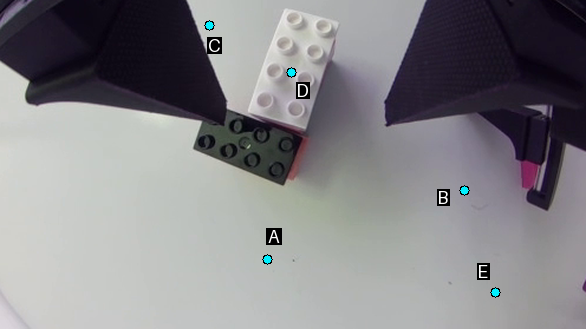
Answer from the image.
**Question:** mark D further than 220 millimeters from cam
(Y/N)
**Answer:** N

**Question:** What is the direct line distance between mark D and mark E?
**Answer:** That's roughly 298 millimeters.

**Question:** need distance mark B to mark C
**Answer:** Roughly 257 millimeters.

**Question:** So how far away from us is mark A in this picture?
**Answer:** Somewhere near 211 millimeters.

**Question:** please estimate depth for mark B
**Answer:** Roughly 199 millimeters from the viewpoint.

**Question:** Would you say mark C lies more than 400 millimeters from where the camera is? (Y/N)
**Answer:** N

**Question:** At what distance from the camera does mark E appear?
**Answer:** The depth is 208 millimeters.

